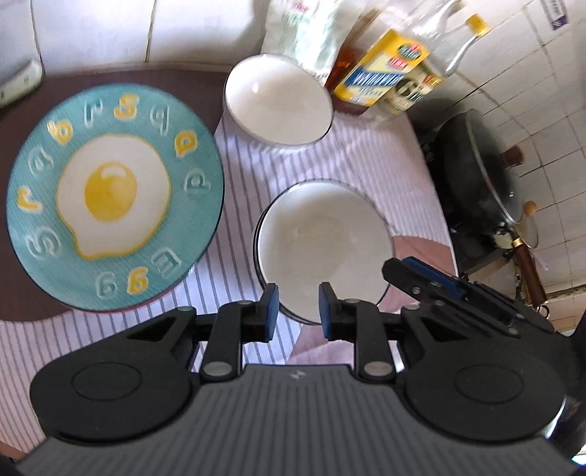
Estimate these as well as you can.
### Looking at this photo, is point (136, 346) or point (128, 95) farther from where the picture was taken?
Point (128, 95) is deeper.

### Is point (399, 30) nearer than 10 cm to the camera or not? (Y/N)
N

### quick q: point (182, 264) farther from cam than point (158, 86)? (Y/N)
N

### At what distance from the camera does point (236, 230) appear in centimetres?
About 26.7 cm from the camera.

